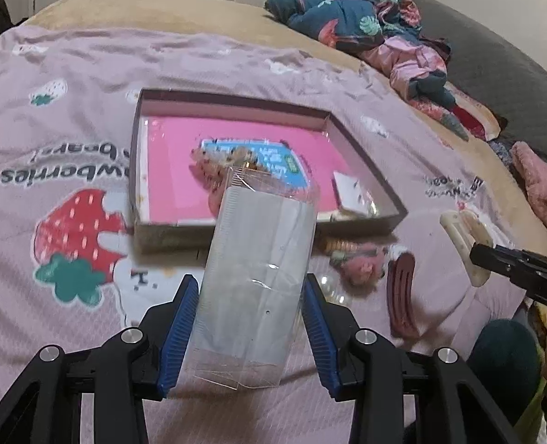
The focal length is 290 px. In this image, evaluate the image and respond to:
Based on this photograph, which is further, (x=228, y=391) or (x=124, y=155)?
(x=124, y=155)

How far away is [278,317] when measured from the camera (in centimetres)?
10.7

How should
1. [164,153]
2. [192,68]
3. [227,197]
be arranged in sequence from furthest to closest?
1. [192,68]
2. [164,153]
3. [227,197]

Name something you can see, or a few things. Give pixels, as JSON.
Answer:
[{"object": "clear plastic box", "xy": [255, 285]}]

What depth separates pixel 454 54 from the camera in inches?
51.13

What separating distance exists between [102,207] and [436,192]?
0.521 m

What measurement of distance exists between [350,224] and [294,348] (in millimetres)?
136

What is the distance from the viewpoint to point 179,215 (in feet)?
0.829

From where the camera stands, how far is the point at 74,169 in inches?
9.25

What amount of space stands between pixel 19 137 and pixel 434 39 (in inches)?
84.12

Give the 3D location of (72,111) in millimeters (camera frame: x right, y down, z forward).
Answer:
(-253, -140, 275)

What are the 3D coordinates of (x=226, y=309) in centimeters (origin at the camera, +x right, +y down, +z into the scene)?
(-1.8, 3.4, 10.5)

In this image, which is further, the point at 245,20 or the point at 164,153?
the point at 245,20

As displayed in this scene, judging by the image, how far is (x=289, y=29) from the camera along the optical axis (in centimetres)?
110.0

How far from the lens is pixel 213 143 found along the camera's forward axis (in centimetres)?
33.9

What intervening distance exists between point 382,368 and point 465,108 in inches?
62.40

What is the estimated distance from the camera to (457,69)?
131.2 centimetres

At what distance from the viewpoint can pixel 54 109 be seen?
0.267 meters
